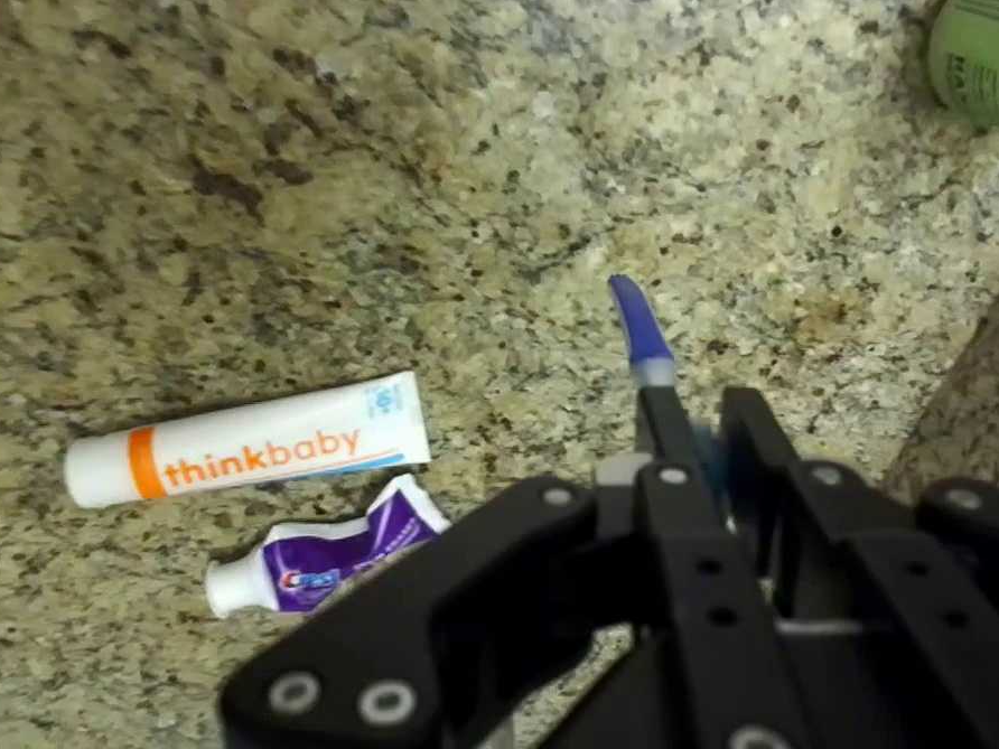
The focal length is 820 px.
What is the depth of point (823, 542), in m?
0.112
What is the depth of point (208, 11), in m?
0.310
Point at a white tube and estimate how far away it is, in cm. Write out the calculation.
Position in the image: (336, 431)
Edge pixels: (67, 488), (421, 416)
Size in pixels = sqrt((421 - 67)^2 + (488 - 416)^2) = 361 px
True size: about 16.1 cm
Distance from the camera = focal length * true size / size in pixels = 820 * 16.1 / 361 = 36.6 cm
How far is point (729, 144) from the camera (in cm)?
35.8
